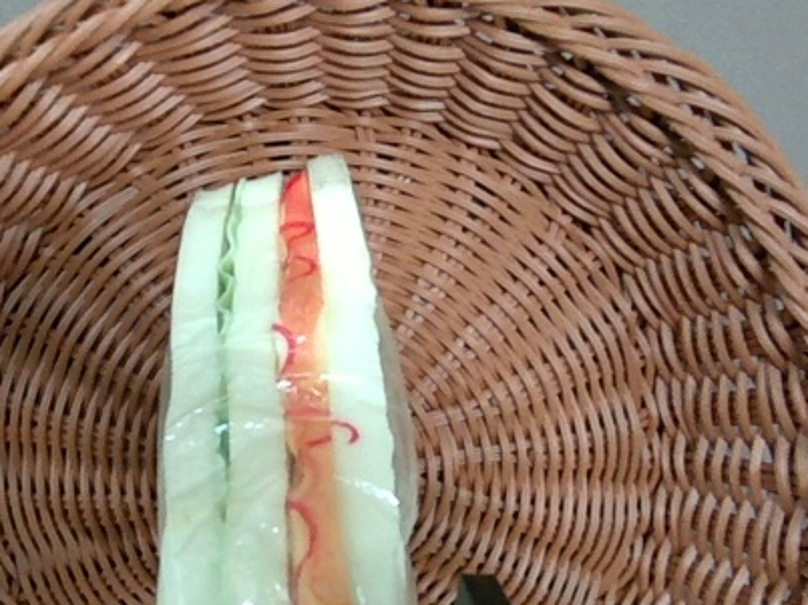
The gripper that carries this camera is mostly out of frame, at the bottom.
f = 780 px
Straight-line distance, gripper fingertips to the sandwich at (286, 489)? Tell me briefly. That's about 29mm.
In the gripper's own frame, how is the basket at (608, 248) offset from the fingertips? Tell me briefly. Move 110mm right, 66mm up and 86mm forward.
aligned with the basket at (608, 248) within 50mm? no
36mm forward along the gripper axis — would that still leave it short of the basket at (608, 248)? yes
